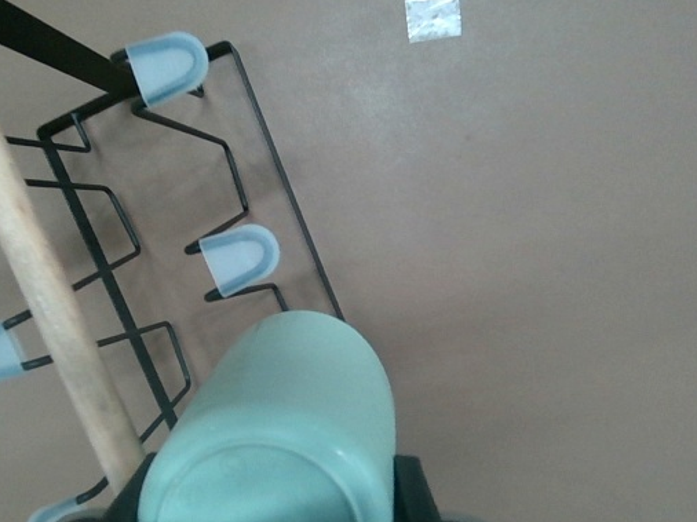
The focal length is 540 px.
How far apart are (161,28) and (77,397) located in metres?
0.247

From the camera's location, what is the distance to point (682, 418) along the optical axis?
33.4 centimetres

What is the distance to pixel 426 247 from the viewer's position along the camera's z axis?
1.077 feet

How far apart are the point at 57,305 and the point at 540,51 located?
0.286 meters

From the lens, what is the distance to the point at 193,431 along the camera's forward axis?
0.111 metres

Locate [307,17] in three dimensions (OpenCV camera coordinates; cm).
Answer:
(-2.4, -14.2, 31.6)

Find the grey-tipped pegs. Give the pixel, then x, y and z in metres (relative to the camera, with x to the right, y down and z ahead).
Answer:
(240, 258), at (-0.036, -0.001, 0.178)

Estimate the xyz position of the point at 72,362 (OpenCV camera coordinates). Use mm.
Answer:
(-82, 30, 152)

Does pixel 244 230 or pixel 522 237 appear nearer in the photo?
pixel 244 230

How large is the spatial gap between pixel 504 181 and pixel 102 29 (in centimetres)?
25.9

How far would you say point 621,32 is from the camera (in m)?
0.311

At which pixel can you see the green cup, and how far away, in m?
(277, 485), 0.107 m

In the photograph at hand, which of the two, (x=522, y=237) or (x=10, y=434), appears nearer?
(x=522, y=237)

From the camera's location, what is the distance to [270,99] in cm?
32.2

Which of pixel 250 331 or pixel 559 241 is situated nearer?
pixel 250 331

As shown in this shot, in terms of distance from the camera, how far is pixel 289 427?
0.109m

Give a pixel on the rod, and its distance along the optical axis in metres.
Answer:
(2,216), 0.143 metres

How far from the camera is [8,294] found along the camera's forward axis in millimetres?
341

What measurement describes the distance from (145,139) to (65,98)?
57 mm

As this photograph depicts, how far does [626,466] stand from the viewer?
33.9 centimetres
